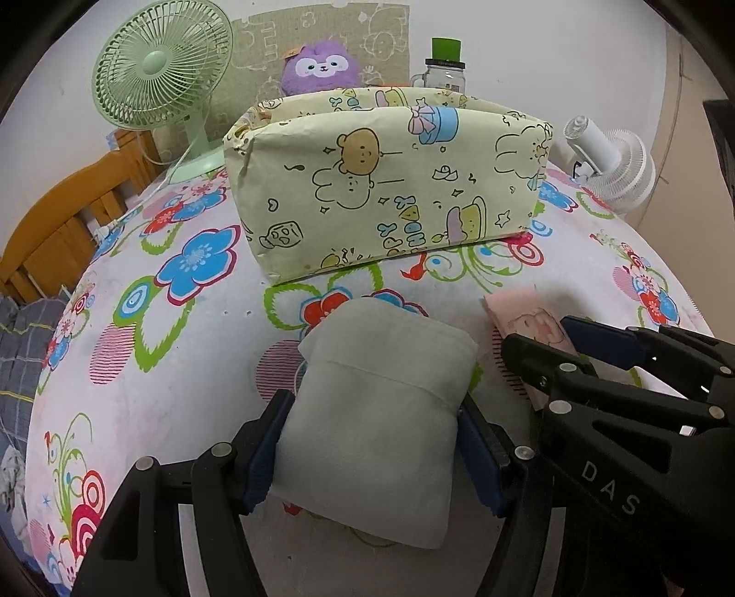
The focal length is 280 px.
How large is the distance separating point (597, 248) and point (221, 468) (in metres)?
0.310

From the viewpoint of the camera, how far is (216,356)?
143 millimetres

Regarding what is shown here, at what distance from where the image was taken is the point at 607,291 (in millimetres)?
163

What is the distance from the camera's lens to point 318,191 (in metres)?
0.125

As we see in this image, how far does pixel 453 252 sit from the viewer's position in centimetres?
18.9

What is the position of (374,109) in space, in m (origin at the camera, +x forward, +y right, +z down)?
(0.102, 0.002, -0.096)

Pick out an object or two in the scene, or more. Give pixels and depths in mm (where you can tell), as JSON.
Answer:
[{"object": "grey-white soft pouch", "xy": [377, 413], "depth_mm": 91}, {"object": "pale yellow fabric bin", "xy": [391, 184], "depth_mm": 132}, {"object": "purple plush", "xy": [322, 64]}, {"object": "flowered tablecloth", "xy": [152, 368], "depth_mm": 138}, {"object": "green lid", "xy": [446, 50]}, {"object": "white fan", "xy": [611, 166]}]

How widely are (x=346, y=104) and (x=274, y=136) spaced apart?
0.540 ft

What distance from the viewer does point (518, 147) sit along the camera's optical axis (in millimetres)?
128

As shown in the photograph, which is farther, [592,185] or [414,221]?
[592,185]

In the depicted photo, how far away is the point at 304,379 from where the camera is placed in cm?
10.1

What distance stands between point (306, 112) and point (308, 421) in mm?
251

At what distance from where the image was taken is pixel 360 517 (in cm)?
7.7

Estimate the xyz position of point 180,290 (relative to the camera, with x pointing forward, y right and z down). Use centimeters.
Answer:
(17.8, -14.4, -2.3)

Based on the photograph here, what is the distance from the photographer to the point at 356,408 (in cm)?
9.2

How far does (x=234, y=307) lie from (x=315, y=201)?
8.6 centimetres

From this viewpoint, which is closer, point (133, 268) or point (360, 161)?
point (360, 161)

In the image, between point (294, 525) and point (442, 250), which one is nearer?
point (294, 525)
